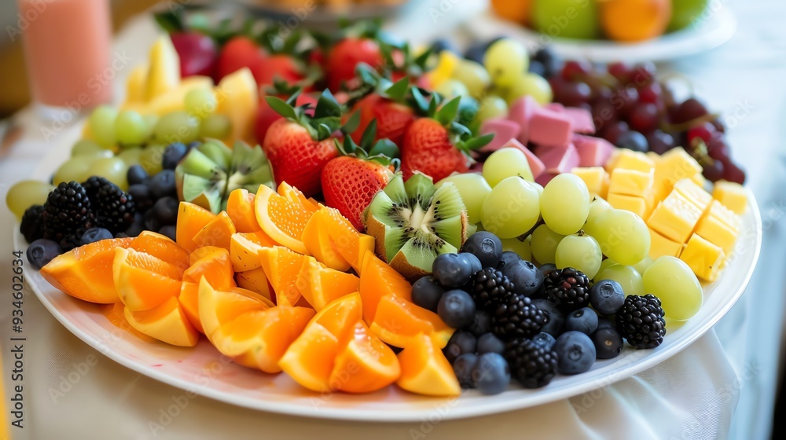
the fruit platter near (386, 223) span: 0.364 m
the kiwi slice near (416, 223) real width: 0.047 m
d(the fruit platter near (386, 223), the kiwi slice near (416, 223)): 0.015 m
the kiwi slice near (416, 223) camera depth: 0.414 m
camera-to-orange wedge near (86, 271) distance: 0.399 m
